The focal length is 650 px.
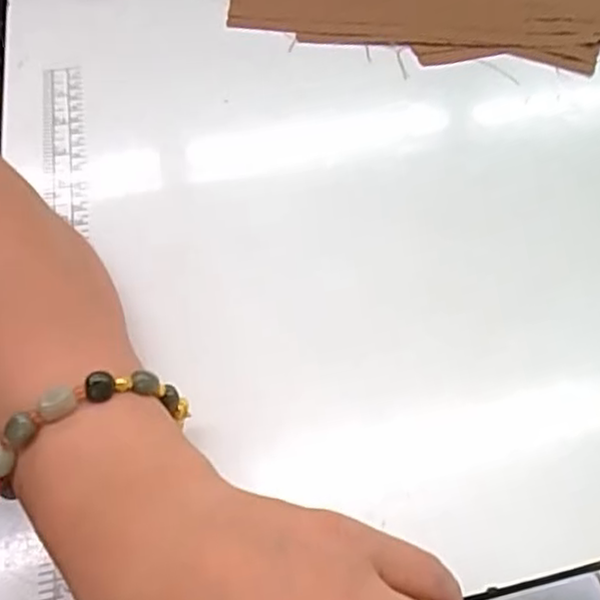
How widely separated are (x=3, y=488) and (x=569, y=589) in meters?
0.217

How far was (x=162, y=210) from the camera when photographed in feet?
1.652

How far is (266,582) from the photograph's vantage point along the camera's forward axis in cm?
20.3

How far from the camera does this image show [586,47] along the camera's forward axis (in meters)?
0.438

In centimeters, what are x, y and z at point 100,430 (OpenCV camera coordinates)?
(-6.8, 4.4, 22.9)

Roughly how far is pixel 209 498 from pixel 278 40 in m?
0.325

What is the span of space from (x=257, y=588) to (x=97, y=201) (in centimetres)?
36.4

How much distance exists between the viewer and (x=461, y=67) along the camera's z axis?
428 mm

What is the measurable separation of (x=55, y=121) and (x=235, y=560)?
0.948 feet

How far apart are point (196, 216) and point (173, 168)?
4.2 cm

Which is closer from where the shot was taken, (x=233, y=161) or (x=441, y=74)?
(x=441, y=74)

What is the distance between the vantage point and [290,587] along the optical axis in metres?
0.201

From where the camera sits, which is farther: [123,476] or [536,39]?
[536,39]

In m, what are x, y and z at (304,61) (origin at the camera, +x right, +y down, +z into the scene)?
(0.003, -0.162, 0.438)

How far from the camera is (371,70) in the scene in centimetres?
42.8

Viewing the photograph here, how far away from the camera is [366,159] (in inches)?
18.54

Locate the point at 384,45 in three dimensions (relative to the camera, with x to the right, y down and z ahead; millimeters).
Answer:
(57, -173, 438)

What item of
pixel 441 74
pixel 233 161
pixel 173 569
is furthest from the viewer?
pixel 233 161

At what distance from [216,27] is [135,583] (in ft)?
1.195

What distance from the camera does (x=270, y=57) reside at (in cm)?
44.0

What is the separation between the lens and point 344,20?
44.3 centimetres

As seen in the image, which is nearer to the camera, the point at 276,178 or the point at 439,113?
the point at 439,113

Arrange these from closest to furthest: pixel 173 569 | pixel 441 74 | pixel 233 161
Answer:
pixel 173 569, pixel 441 74, pixel 233 161
